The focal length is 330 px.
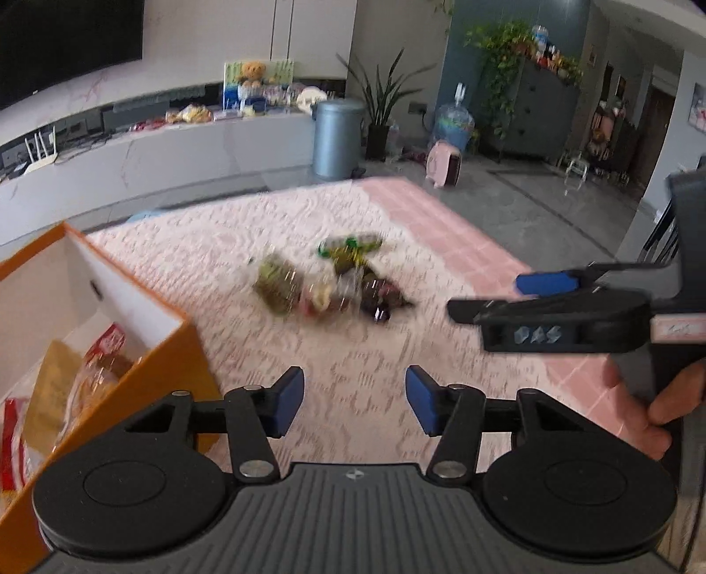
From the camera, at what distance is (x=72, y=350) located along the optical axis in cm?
23.8

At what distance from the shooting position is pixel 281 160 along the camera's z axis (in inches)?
64.43

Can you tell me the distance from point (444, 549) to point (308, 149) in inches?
72.79

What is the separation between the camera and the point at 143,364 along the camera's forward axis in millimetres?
129

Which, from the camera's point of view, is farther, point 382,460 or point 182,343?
point 382,460

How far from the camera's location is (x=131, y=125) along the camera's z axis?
1.314 m

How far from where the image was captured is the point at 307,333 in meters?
0.309

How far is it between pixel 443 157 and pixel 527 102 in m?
1.432

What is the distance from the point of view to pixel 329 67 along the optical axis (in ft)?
5.358

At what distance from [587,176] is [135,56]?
14.254 ft

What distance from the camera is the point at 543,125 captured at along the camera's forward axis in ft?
7.970

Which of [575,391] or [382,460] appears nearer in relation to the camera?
[382,460]

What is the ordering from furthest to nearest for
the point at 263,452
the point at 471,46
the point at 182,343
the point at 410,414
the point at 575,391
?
the point at 471,46
the point at 575,391
the point at 410,414
the point at 182,343
the point at 263,452

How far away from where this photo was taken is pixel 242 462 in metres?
0.062

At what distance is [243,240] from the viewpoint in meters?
0.415

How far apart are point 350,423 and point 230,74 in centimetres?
183.5

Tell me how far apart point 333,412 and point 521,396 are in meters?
0.186

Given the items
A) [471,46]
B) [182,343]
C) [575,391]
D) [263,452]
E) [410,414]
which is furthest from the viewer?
[471,46]

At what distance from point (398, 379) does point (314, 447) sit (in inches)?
3.84

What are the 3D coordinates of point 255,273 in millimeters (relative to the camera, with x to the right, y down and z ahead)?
(-98, -23, 320)

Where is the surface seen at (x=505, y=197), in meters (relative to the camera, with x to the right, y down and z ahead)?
(0.949, -0.616, 1.822)

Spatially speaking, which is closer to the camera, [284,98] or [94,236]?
[94,236]

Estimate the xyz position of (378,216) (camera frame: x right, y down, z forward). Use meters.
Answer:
(0.041, -0.126, 0.507)
